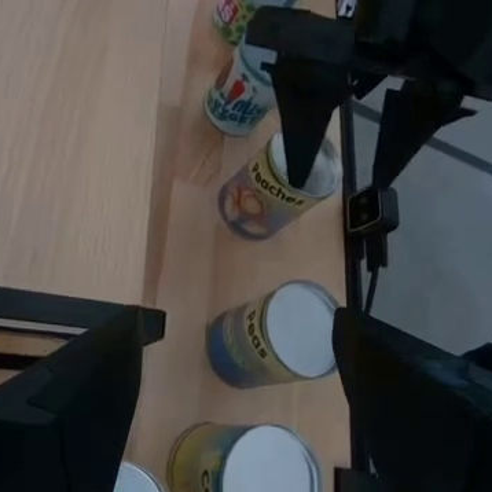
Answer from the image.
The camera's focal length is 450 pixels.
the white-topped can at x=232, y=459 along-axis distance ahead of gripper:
105mm.
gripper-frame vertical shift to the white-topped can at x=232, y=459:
Down by 147mm.
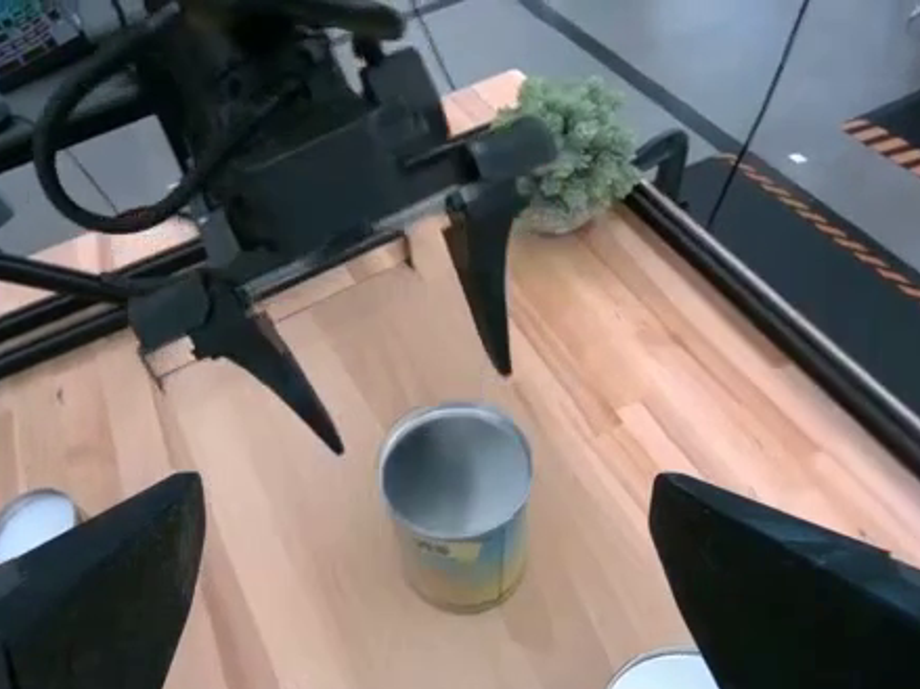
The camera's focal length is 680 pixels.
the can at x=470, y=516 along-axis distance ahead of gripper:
147mm.
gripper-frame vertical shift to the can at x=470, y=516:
Down by 95mm.
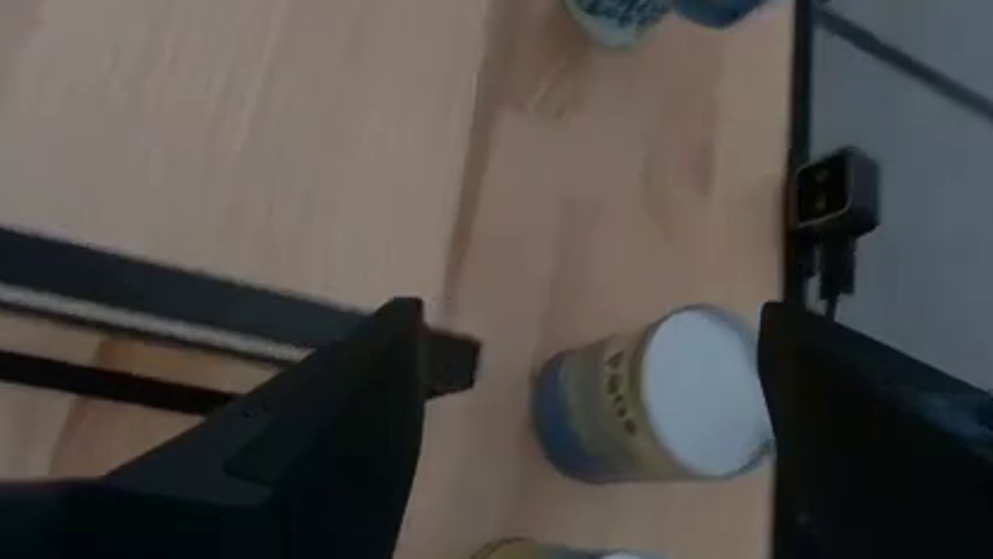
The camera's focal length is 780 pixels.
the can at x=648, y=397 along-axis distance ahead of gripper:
157mm.
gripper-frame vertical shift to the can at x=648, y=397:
Down by 115mm.
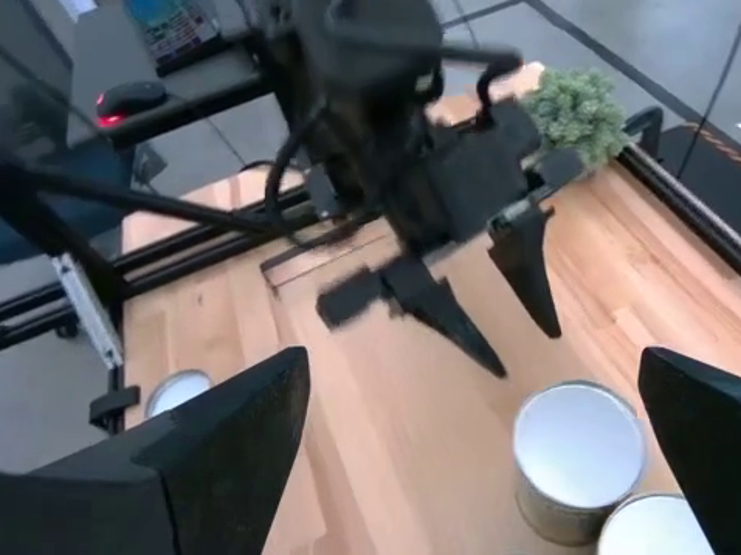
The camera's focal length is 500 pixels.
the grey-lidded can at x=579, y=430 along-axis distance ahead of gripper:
116mm.
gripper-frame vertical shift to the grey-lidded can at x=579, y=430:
Down by 106mm.
